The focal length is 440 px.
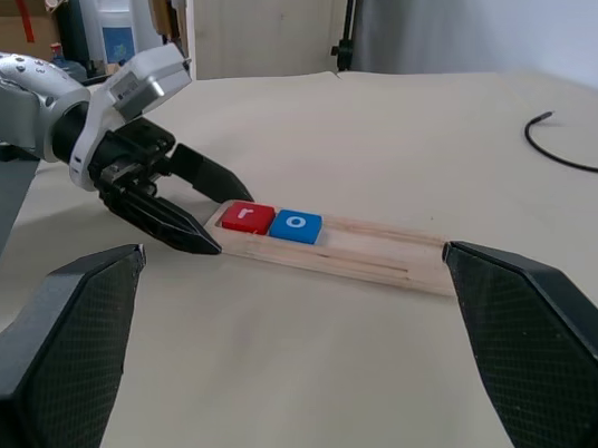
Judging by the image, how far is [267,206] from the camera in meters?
0.337

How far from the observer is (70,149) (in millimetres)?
299

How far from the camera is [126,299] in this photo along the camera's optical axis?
0.091 metres

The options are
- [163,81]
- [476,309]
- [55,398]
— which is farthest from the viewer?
[163,81]

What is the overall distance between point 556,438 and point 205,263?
0.827ft

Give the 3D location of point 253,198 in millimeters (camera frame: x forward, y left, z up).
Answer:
(363, 38, 21)

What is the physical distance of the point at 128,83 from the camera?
257 mm

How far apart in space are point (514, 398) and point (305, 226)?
247mm

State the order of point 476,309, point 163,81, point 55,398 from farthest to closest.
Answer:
1. point 163,81
2. point 476,309
3. point 55,398

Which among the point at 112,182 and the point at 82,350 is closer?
the point at 82,350

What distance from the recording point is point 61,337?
0.062m

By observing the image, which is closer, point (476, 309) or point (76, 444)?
point (76, 444)

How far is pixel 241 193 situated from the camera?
354mm

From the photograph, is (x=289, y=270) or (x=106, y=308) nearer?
(x=106, y=308)

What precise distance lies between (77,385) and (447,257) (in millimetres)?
83

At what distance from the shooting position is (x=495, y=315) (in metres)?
0.083

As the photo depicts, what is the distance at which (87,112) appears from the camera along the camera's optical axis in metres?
0.301

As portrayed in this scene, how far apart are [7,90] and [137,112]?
9.2 centimetres

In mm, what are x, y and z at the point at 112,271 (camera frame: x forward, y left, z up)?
(82, 36, -9)

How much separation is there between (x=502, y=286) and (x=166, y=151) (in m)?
0.277

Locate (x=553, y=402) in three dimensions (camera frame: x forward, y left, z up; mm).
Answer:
(67, -38, -27)

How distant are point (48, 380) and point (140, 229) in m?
0.248

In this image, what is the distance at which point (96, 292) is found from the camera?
0.074 m
